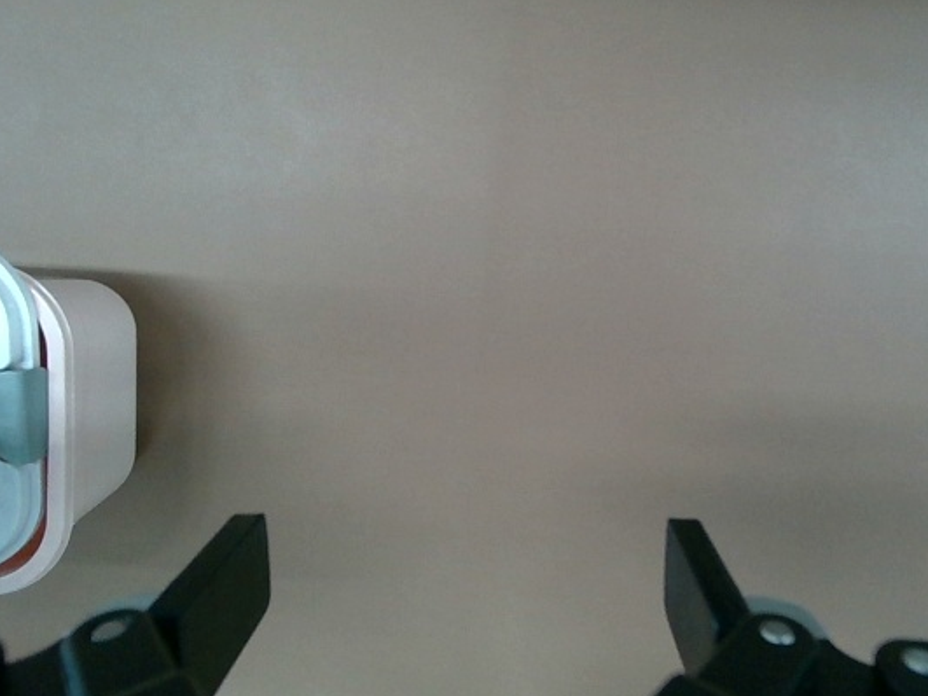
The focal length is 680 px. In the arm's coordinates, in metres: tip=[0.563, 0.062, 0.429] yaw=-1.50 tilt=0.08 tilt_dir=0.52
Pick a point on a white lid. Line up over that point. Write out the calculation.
White lid: pixel (0, 382)
Going straight down, the gripper lands at: (519, 333)
Offset right in the image ≈ -0.325 m
Offset up in the image ≈ -0.008 m
Image right, in the arm's axes = (cos(yaw), sin(yaw)) = (cos(-1.50), sin(-1.50)) = (0.071, -0.997)
Image up, in the arm's axes = (-sin(yaw), cos(yaw)) = (0.997, 0.071)
Move = offset right × image right + offset up × image up = -0.325 × (0.071, -0.997) + (-0.008) × (0.997, 0.071) = (-0.031, 0.323) m
Target = tip + move = (0.563, 0.062) + (-0.031, 0.323) = (0.532, 0.385) m
Distance to move = √((-0.031)² + 0.323²) = 0.324 m
Lined up to begin with (within 0.02 m)? 0.324 ≥ 0.02, so no
